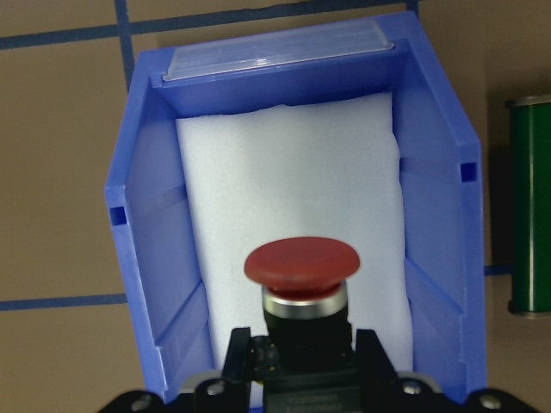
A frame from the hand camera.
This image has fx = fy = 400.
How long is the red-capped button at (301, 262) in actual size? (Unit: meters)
I'd guess 0.041 m.
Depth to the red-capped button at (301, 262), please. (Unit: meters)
The camera is 0.141 m from the red-capped button at (301, 262).
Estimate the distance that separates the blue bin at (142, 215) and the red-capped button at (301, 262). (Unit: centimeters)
Estimated: 13.4 cm.
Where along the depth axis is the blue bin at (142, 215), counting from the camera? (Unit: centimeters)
It's roughly 24.0 cm from the lens.
